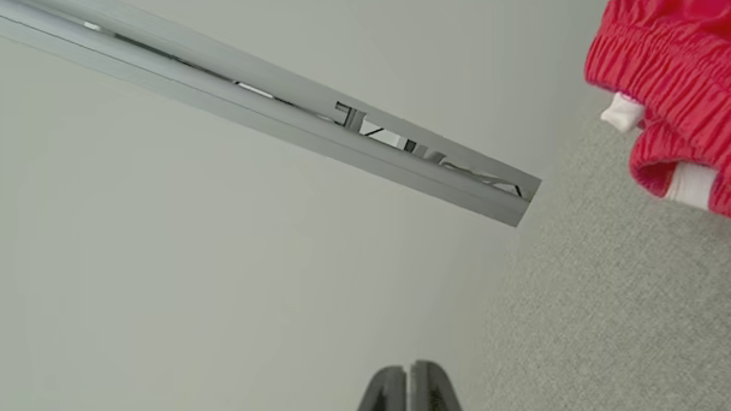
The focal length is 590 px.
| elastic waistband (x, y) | (x=717, y=138) |
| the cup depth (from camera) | Not visible. |
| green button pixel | No green button in this image. |
